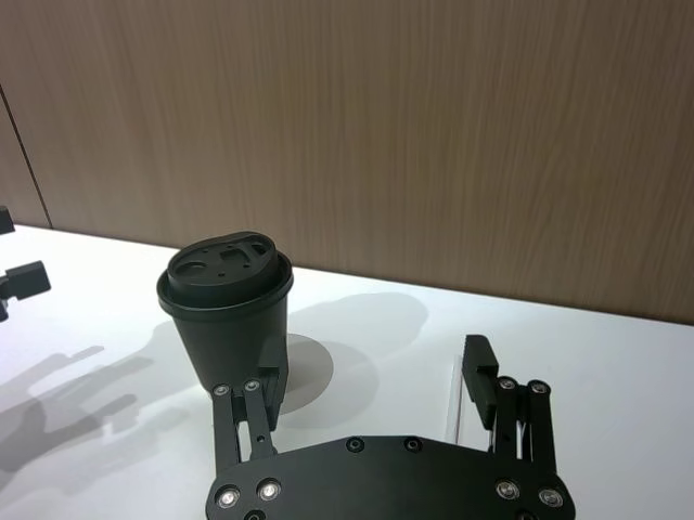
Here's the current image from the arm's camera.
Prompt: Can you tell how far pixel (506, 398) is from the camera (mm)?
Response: 145 mm.

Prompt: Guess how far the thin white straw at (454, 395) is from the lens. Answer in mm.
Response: 316 mm.

